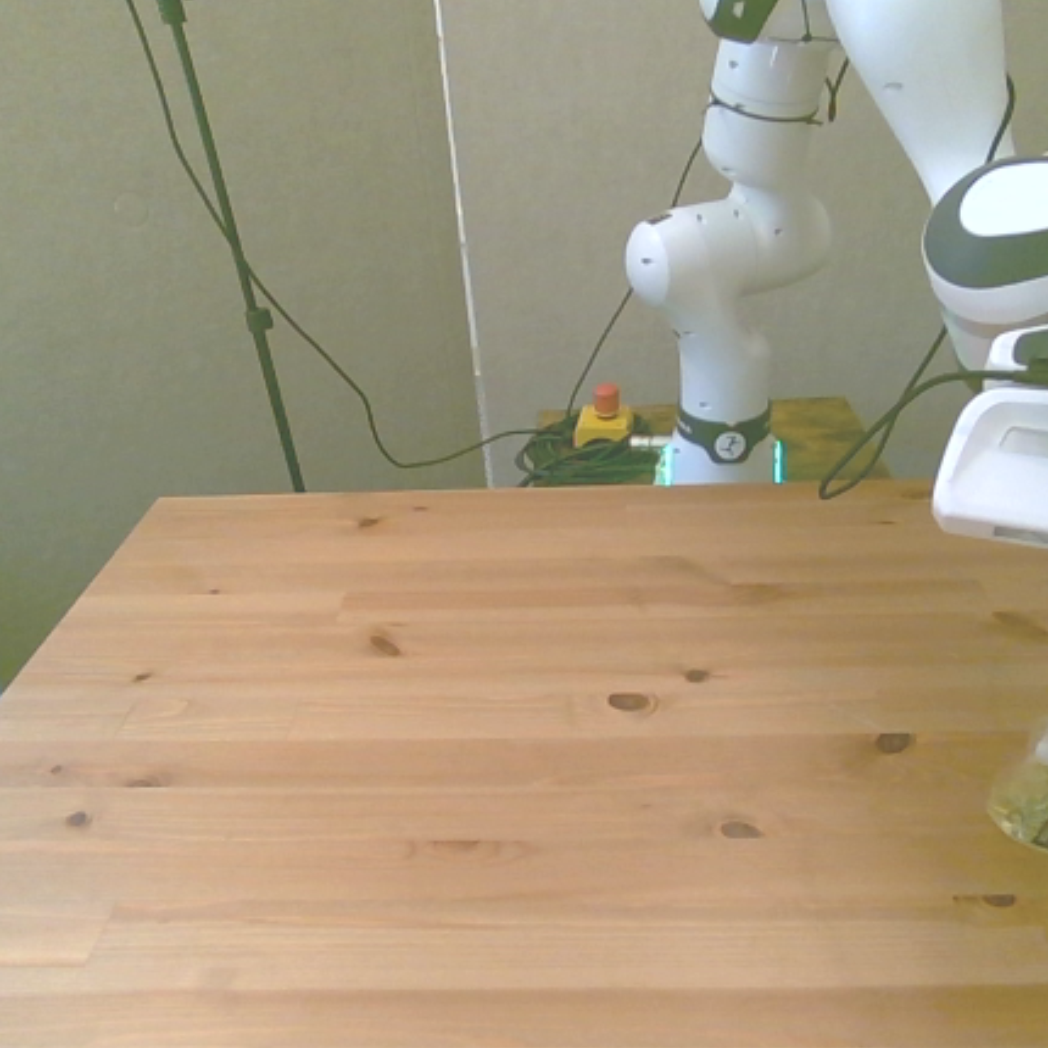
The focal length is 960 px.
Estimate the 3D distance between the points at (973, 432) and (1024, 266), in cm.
9.3
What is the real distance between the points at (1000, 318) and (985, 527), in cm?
12.7
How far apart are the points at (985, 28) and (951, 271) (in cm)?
21.4
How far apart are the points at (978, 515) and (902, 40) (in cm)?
33.8
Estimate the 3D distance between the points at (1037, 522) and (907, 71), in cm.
34.1
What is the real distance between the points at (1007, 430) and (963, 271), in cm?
9.4
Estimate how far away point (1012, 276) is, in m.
0.515
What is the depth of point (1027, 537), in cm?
51.4
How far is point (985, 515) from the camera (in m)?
0.498
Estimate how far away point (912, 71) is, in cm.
63.7
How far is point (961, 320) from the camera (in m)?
0.570
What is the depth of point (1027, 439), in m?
0.502
